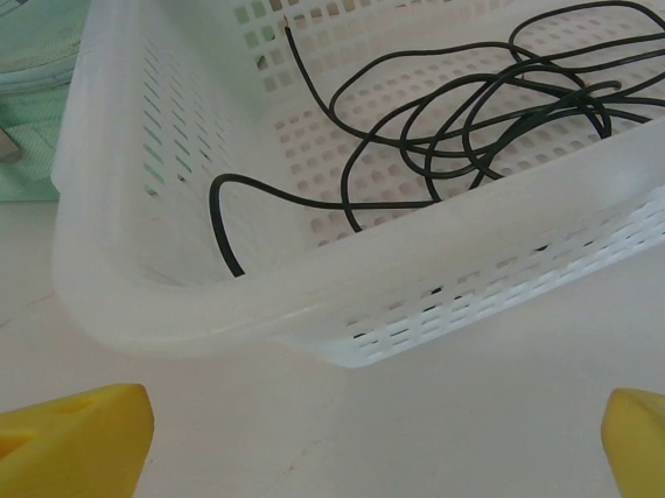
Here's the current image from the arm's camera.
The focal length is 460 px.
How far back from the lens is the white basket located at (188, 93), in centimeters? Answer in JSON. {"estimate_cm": 19.3}
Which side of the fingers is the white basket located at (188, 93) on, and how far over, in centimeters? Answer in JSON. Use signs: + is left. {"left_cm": 8.0}
